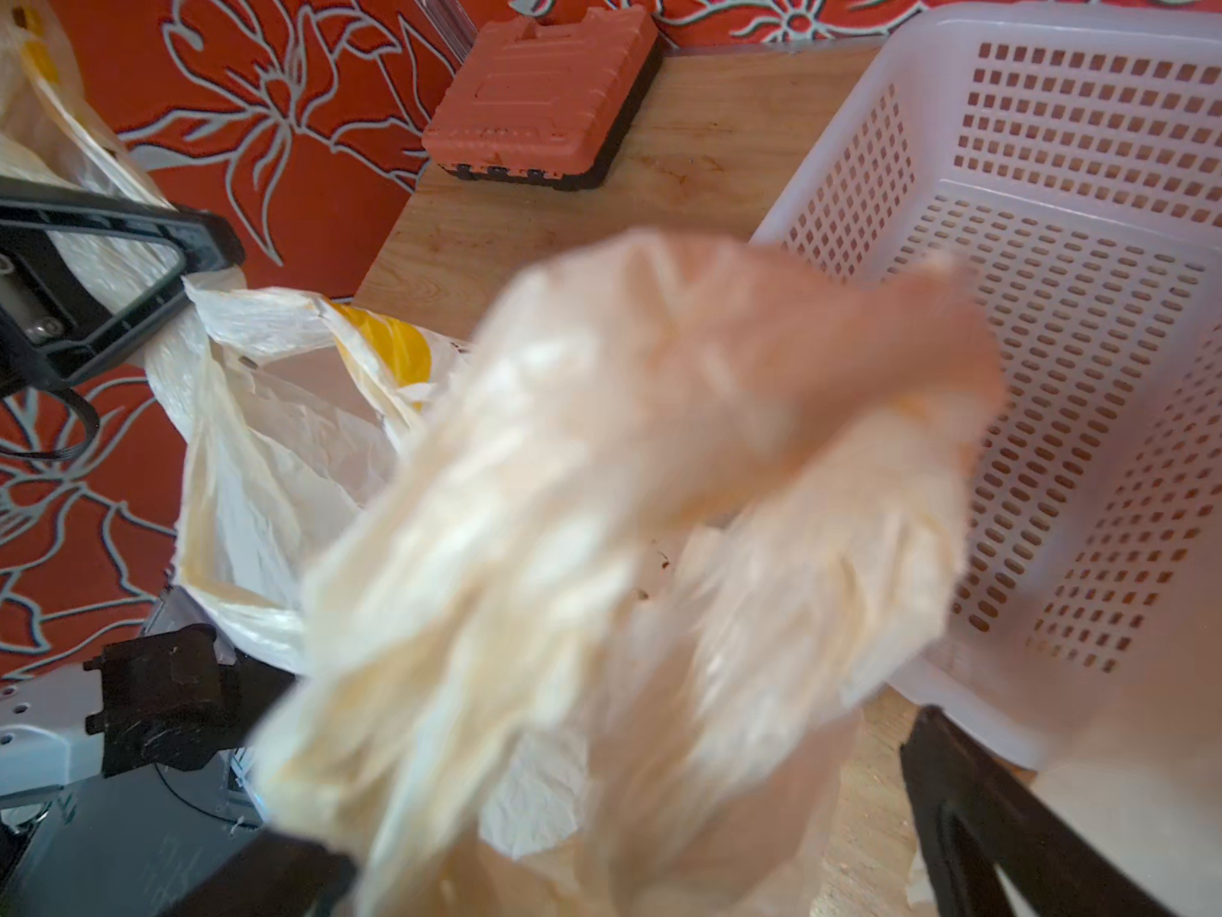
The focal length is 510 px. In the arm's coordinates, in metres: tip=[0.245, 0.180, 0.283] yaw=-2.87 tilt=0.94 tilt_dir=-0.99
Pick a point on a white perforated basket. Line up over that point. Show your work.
White perforated basket: pixel (1139, 279)
Spot straight below the gripper: (830, 704)
Error right in the picture ≈ 0.220 m
Error up in the picture ≈ 0.234 m
Picture right, in the arm's axes = (cos(yaw), sin(yaw)) = (cos(-2.87), sin(-2.87)) = (-0.963, -0.268)
Picture up, in the arm's axes = (-sin(yaw), cos(yaw)) = (0.268, -0.963)
Move = error right × picture right + error up × picture up = 0.220 × (-0.963, -0.268) + 0.234 × (0.268, -0.963) = (-0.149, -0.284) m
Goal = tip + move = (0.245, 0.180) + (-0.149, -0.284) = (0.096, -0.104) m
Distance to move = √((-0.149)² + (-0.284)²) = 0.321 m
Lined up before the move (within 0.02 m)? 0.321 ≥ 0.02, so no
